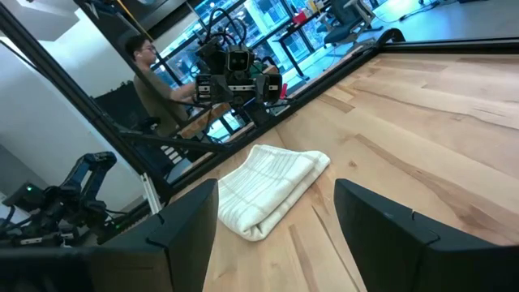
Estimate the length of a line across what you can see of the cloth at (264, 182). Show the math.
Actual size ≈ 16.6 cm
Endpoints: (227, 226), (292, 151)
Size in the image = √((292 - 227)² + (226 - 151)²) = 99 px
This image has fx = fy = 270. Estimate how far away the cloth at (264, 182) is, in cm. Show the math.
Distance = focal length · actual size / size in the image = 270 · 16.6 / 99 = 45.3 cm
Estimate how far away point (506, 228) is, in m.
0.211
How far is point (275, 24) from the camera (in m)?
3.940
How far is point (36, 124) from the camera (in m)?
3.365
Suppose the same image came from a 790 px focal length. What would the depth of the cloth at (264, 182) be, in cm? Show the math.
Distance = focal length · actual size / size in the image = 790 · 16.6 / 99 = 132.5 cm
